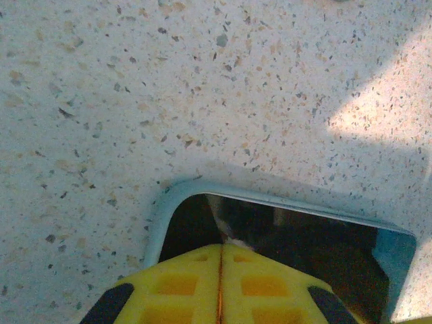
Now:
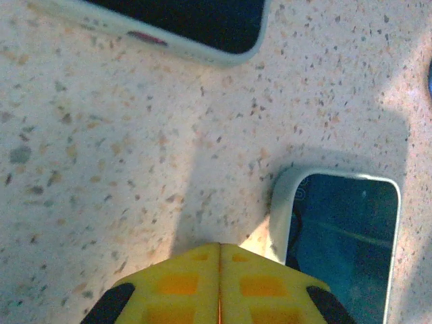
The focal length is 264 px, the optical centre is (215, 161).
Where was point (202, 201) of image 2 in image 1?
[316, 102]
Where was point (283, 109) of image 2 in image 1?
[371, 43]
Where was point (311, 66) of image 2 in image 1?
[393, 11]
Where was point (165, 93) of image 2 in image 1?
[303, 14]
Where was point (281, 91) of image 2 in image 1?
[371, 28]
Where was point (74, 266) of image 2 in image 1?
[242, 129]
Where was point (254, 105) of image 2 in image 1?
[354, 36]
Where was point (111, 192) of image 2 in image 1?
[267, 80]
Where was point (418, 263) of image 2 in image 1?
out of view
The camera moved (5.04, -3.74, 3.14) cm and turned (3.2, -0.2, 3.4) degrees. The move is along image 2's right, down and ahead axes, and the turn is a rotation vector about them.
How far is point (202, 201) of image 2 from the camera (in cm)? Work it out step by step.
In image 1: (316, 102)
Lens distortion: small
Without the rotation = (316, 102) rotated by (-3.2, 0.2, -3.4) degrees = (313, 111)
Parallax in x = 313 − 202 = 111 px
Pixels from centre = 313 − 215 = 98 px
Depth = (focal length × move right − pixels from centre × move ahead) ÷ parallax = (264 × 5.04 − 98 × 3.14) ÷ 111 = (1330.56 − 307.72) ÷ 111 = 1022.84 ÷ 111 = 9.2 cm
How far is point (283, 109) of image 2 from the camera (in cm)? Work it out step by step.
In image 1: (371, 43)
Lens distortion: small
Without the rotation = (371, 43) rotated by (-3.2, 0.2, -3.4) degrees = (362, 51)
Parallax in x = 362 − 283 = 79 px
Pixels from centre = 362 − 215 = 147 px
Depth = (focal length × move right − pixels from centre × move ahead) ÷ parallax = (264 × 5.04 − 147 × 3.14) ÷ 79 = (1330.56 − 461.58) ÷ 79 = 868.98 ÷ 79 = 11.0 cm
